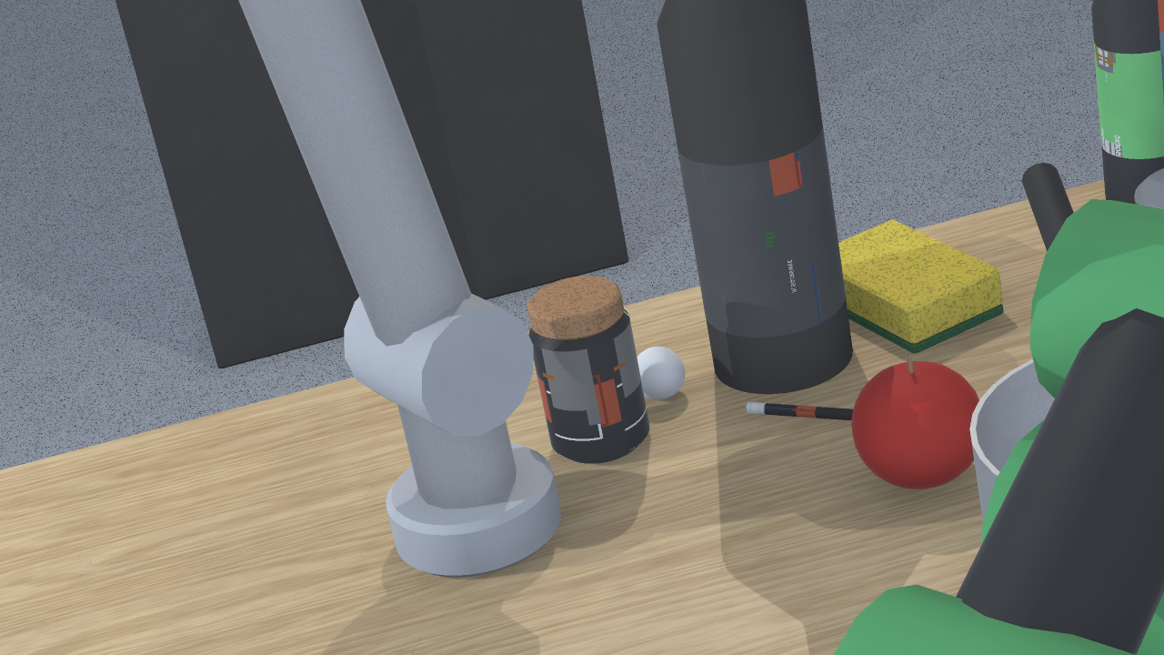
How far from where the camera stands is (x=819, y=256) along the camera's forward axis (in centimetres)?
137.8

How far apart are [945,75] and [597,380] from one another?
90.29 inches

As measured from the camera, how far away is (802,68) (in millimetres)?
1329

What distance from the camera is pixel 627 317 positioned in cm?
135.3

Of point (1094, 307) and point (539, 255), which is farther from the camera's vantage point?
point (539, 255)

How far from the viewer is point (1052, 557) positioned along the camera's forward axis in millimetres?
779

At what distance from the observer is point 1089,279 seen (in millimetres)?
865

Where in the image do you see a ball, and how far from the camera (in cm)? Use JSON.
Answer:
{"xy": [660, 372], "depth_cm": 140.6}

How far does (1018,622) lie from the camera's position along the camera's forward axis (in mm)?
764

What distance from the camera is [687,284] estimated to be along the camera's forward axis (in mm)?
3046

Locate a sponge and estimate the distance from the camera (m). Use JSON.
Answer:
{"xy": [916, 287], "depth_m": 1.431}

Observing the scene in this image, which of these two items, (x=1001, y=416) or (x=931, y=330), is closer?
(x=1001, y=416)

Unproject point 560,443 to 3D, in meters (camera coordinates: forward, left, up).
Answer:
(1.369, 0.013, -0.069)

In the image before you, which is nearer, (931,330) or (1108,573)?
(1108,573)

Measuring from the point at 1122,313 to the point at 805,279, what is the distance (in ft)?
1.731

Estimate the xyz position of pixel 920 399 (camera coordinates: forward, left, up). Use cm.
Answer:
(124.9, -18.5, -3.9)

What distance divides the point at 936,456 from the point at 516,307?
1.846 metres

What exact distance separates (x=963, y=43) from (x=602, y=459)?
239.8 centimetres

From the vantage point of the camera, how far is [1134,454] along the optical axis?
2.642 feet
